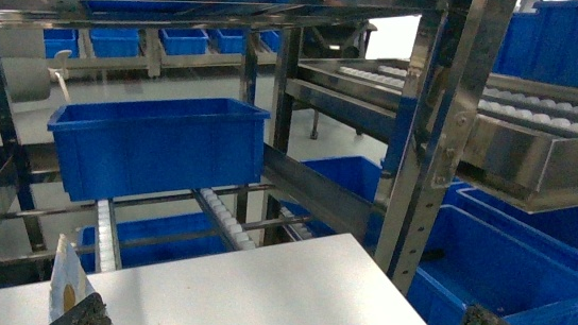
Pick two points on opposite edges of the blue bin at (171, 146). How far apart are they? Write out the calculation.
Physical size ≈ 43.4 cm
Edges: (58, 153), (263, 141)
Size in pixels = sqrt((263 - 58)^2 + (153 - 141)^2) = 205 px
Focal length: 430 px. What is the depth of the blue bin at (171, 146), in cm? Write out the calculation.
Depth = focal length * physical size / size in pixels = 430 * 43.4 / 205 = 91.0 cm
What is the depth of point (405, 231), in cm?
72.6
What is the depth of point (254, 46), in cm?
112.3
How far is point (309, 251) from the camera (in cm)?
59.3
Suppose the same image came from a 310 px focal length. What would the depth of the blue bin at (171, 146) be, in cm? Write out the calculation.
Depth = focal length * physical size / size in pixels = 310 * 43.4 / 205 = 65.6 cm
